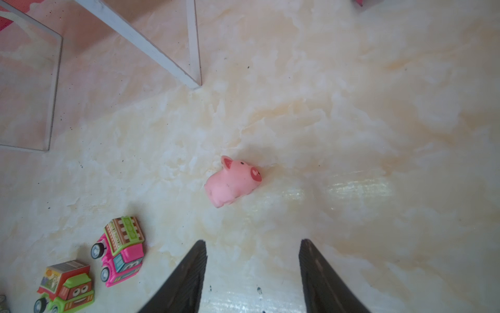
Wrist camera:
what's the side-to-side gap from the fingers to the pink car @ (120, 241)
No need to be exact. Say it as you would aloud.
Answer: Five inches left
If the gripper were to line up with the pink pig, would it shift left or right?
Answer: Left
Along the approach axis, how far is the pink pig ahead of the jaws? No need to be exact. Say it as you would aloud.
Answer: Two inches
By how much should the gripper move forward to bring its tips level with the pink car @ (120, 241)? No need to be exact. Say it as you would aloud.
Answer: Two inches
